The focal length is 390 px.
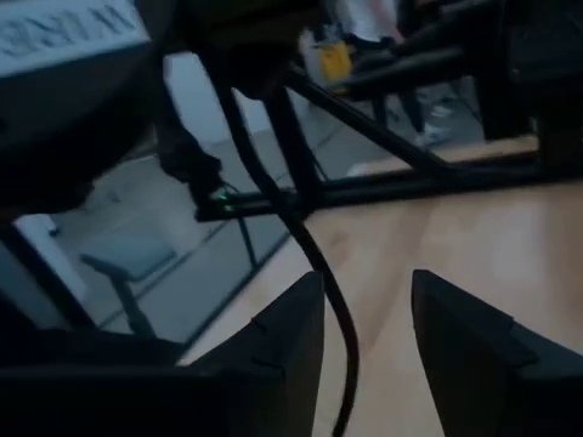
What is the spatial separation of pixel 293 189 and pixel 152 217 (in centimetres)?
346.5

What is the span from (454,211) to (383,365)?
0.245 meters

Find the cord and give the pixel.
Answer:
(339,306)

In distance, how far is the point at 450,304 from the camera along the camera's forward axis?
78 millimetres

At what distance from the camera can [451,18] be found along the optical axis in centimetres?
79.9

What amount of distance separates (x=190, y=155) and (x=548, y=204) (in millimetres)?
590

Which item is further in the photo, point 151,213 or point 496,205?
point 151,213

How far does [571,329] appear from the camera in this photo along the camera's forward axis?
0.864ft

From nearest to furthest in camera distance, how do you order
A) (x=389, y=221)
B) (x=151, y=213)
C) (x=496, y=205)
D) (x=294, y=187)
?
(x=496, y=205), (x=389, y=221), (x=294, y=187), (x=151, y=213)

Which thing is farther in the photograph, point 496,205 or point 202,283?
point 202,283

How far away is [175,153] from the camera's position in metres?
0.744

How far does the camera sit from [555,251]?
339 mm

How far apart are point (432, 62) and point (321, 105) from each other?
419 mm

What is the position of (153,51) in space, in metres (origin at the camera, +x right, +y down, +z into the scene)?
(-0.022, -0.027, 0.065)

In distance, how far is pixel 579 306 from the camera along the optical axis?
0.278m

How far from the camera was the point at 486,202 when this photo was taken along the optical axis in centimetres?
46.3

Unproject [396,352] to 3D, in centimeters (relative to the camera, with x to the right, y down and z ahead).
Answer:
(8.5, 10.9, 31.1)

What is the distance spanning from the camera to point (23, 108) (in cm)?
5.8
